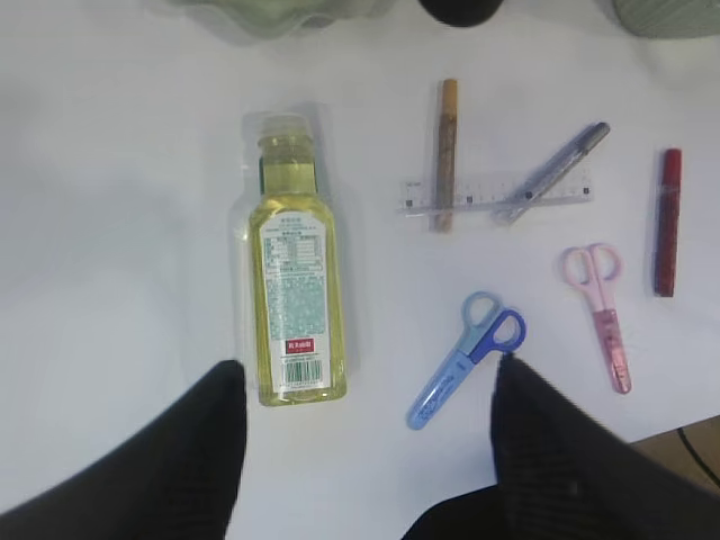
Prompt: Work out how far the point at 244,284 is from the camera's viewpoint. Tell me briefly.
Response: 16.5 inches from the camera.

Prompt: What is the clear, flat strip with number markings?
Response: A transparent ruler

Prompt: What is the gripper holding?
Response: The gripper isn't holding anything.

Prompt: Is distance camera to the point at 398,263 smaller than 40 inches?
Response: Yes

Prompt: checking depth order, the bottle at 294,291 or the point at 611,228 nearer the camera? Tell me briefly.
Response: The bottle at 294,291.

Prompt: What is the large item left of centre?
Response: It is a bottle of yellow liquid with a label.

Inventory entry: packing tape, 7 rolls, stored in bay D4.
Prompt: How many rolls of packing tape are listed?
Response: The entry lists 7 rolls of packing tape.

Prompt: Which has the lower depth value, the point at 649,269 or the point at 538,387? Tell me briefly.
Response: The point at 538,387, it seems.

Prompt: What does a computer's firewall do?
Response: Filters network traffic

